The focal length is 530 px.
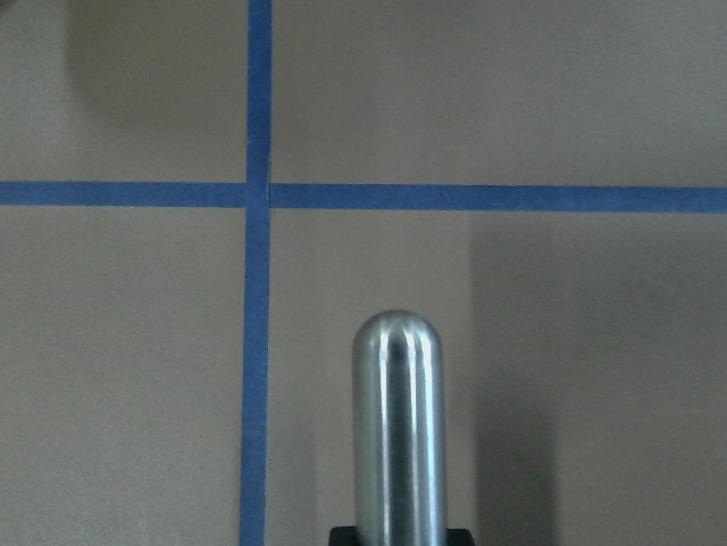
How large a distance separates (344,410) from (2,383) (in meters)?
0.14

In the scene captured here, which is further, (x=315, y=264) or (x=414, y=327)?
(x=315, y=264)

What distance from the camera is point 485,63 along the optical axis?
0.671 ft

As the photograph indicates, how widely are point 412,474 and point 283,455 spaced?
9.6cm

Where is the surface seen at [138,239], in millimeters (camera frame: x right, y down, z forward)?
(-90, -15, 211)

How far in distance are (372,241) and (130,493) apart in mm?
138

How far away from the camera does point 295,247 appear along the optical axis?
20.7 centimetres

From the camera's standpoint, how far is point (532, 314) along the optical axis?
201mm

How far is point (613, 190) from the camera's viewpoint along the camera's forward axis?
0.20m

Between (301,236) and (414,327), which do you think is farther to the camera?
(301,236)

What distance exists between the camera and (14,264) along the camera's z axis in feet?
0.70

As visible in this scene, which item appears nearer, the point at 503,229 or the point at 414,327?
the point at 414,327

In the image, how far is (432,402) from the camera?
131mm

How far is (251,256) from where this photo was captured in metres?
0.21

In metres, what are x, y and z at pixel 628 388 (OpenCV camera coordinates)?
(0.100, 0.042, 0.199)

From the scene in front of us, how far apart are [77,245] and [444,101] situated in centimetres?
15.7

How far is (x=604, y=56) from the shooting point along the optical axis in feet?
0.66

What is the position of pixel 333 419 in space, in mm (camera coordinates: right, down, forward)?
(-12, 55, 205)

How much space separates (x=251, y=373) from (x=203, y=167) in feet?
0.27

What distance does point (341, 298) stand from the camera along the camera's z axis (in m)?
0.21

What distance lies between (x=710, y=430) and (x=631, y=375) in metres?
0.04
